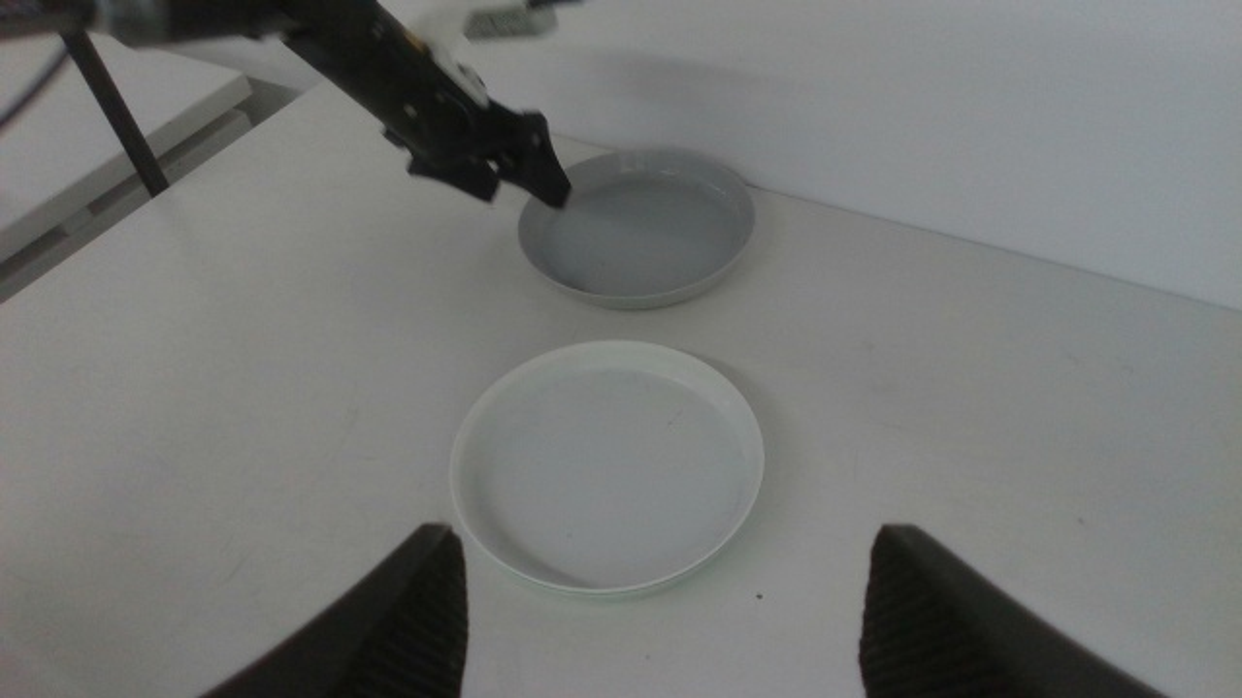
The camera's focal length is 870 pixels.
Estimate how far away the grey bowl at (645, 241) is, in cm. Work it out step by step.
Real size ≈ 18.4 cm
Edge pixels: (520, 241), (754, 218)
Size in the image = √((754 - 520)² + (241 - 218)²) = 235 px
Distance from the camera = focal length · real size / size in the image = 870 · 18.4 / 235 = 68.1 cm
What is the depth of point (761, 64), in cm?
66.1
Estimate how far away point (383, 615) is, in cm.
8.9
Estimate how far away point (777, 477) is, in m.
0.524
